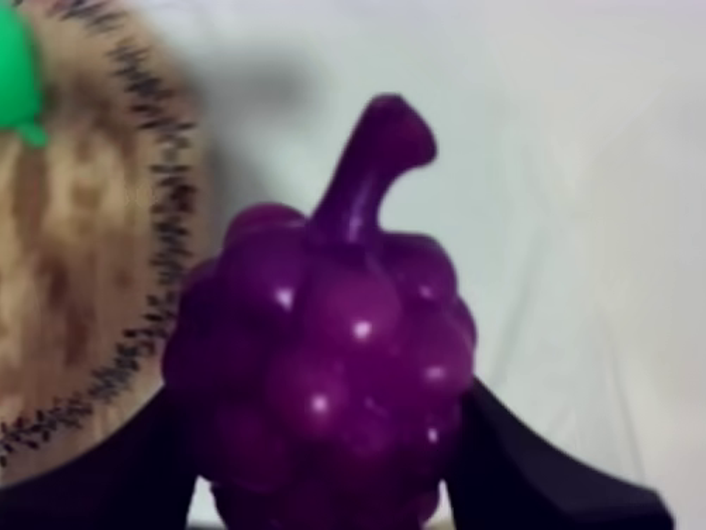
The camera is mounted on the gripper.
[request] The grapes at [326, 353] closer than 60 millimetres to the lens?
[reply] no
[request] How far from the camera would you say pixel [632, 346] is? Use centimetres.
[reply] 43.9
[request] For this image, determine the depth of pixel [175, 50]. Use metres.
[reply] 0.287
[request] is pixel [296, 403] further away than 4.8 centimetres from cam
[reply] yes
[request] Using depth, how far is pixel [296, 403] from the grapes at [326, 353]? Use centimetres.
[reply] 1.0
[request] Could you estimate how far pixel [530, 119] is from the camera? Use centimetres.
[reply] 39.1
